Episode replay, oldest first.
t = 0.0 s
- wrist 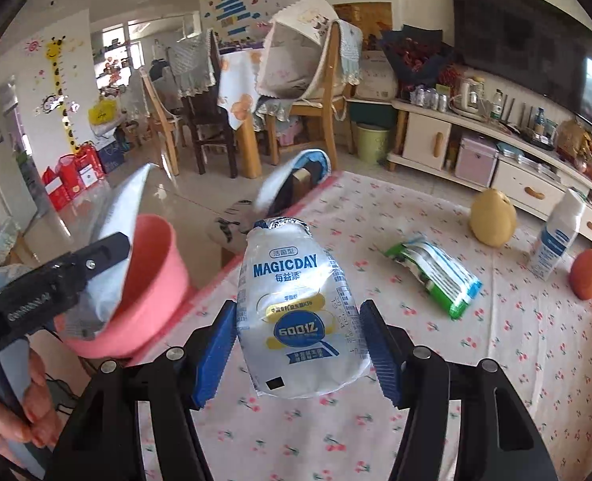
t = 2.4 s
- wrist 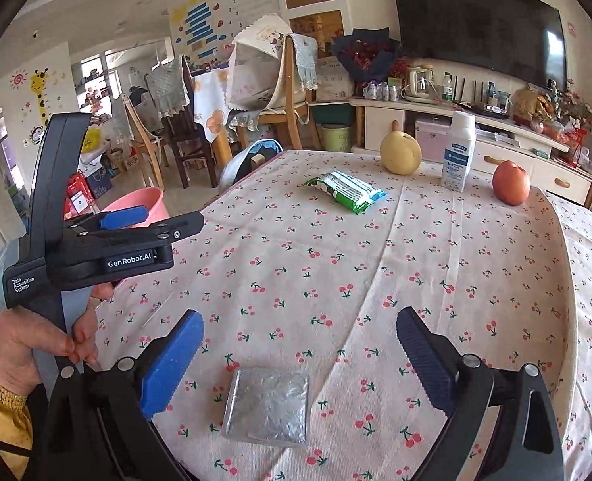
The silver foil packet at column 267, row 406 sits 147 mm from the camera.
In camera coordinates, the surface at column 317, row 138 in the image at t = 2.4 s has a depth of 1693 mm.
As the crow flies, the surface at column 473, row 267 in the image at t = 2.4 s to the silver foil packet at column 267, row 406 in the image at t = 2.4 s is 250 mm.
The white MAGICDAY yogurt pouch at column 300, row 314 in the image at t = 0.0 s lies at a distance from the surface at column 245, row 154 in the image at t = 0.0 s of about 1383 mm.
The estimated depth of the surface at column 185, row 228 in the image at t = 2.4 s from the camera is 171 mm.
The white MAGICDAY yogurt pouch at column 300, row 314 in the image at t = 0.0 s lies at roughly 103 mm from the camera.
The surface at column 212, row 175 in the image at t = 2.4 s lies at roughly 1564 mm from the camera.
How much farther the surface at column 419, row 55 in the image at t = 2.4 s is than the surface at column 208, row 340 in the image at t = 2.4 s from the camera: 848 mm.
